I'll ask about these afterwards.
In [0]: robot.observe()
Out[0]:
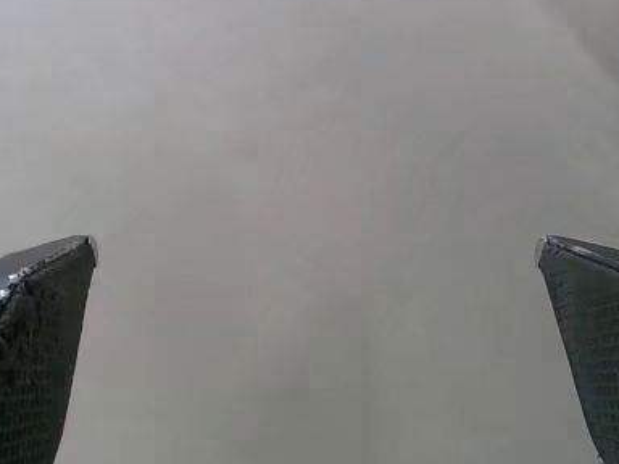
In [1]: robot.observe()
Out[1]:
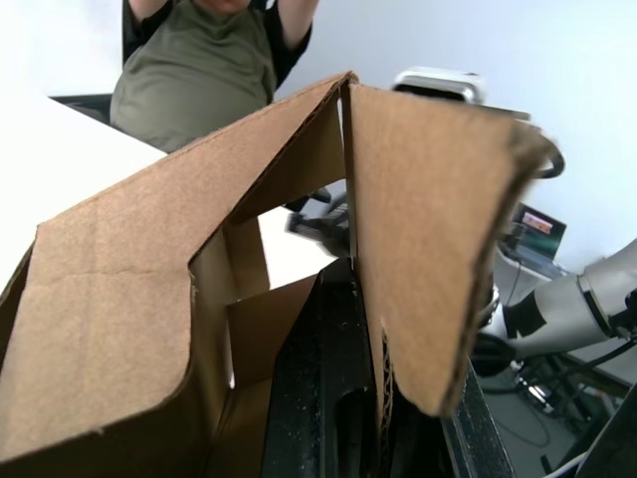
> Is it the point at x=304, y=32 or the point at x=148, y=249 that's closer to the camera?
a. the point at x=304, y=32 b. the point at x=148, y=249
b.
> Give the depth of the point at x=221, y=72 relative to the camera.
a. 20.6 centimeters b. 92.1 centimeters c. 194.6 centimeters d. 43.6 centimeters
b.
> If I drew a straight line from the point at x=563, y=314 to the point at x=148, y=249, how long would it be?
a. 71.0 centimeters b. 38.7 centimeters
b.
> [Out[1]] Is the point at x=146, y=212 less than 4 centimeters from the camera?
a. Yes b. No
b.
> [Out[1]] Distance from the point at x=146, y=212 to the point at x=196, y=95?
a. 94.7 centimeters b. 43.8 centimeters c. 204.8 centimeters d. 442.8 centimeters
a.
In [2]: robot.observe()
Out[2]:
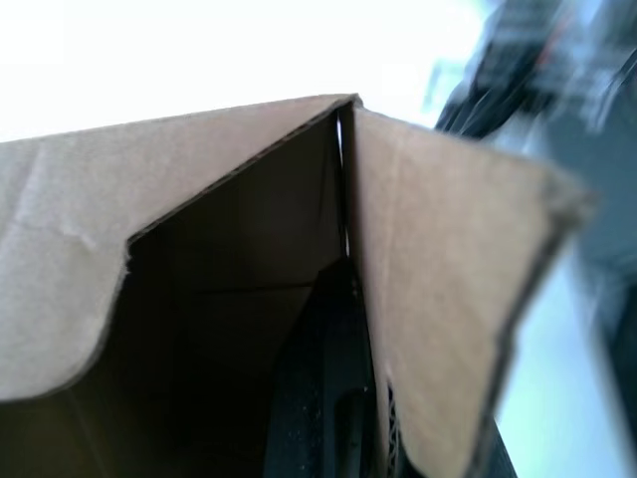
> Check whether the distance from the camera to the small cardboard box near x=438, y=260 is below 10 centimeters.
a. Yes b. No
a.
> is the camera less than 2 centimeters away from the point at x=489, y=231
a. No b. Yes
a.
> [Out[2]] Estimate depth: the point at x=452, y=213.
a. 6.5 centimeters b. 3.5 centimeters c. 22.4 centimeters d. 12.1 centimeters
a.
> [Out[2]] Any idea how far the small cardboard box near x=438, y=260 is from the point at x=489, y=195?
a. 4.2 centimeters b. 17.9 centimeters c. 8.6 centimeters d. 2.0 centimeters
d.
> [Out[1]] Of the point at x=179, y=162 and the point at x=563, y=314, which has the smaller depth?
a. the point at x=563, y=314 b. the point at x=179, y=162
b.
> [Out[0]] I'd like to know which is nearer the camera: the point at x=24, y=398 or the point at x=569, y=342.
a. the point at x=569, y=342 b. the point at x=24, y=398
b.
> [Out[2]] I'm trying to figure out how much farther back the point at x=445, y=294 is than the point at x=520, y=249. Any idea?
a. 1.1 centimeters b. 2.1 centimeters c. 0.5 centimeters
b.
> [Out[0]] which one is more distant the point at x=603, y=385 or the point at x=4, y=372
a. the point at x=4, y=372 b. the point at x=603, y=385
b.
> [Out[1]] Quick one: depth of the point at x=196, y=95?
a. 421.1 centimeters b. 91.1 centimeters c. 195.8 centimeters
b.
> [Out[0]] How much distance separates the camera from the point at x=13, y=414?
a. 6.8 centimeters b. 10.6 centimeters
a.
